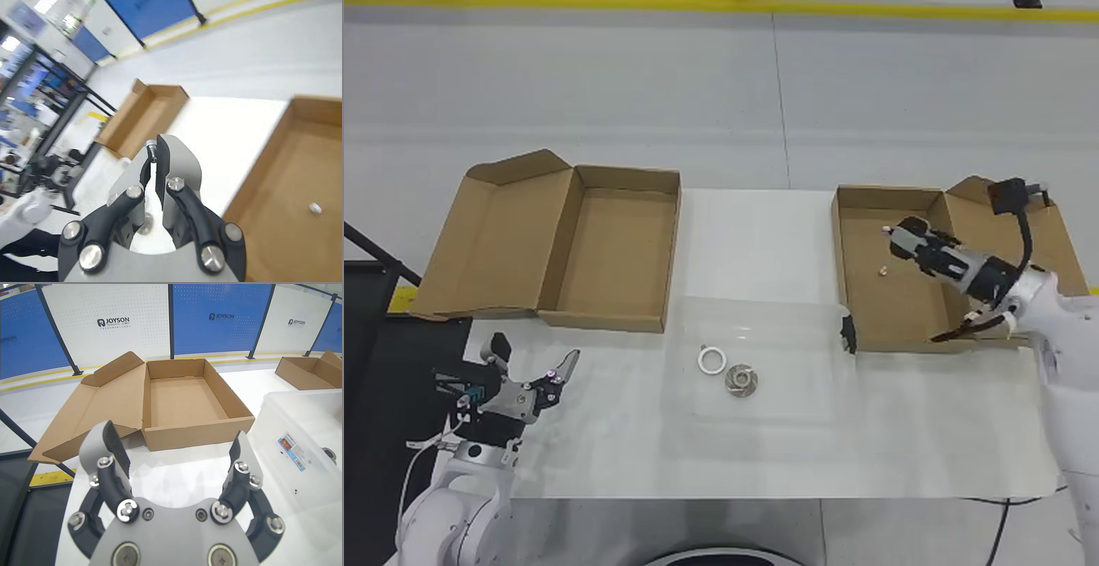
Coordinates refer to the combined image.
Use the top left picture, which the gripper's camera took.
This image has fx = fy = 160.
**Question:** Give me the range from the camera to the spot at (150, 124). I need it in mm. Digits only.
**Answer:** 641

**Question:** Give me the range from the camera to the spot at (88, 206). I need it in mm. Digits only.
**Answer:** 614

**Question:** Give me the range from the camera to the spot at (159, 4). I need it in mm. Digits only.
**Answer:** 2178

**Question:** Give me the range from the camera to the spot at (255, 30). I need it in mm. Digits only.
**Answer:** 1525

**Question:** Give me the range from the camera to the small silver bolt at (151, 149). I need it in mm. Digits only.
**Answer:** 124

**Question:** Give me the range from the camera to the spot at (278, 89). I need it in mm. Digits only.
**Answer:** 1118

